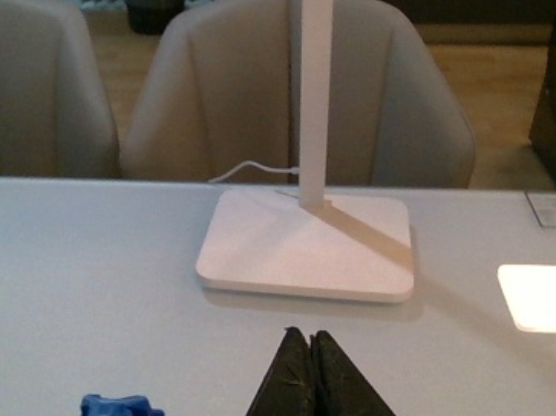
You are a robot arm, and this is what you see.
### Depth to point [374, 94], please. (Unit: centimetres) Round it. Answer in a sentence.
The estimated depth of point [374, 94] from the camera is 89 cm.

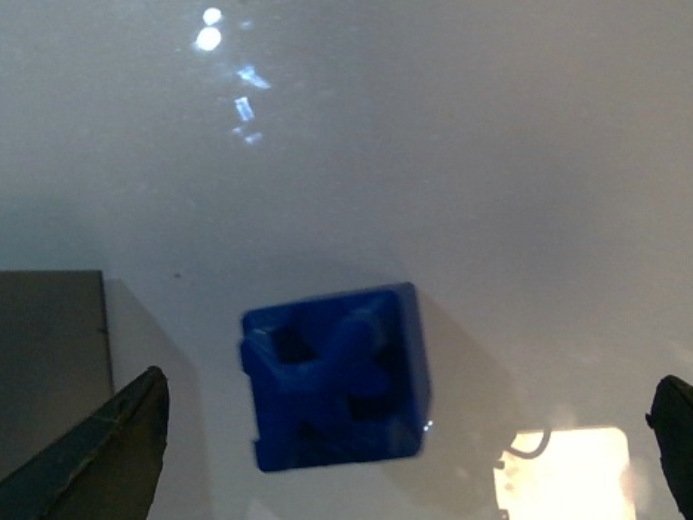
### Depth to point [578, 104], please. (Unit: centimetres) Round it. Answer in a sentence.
The estimated depth of point [578, 104] from the camera is 22 cm.

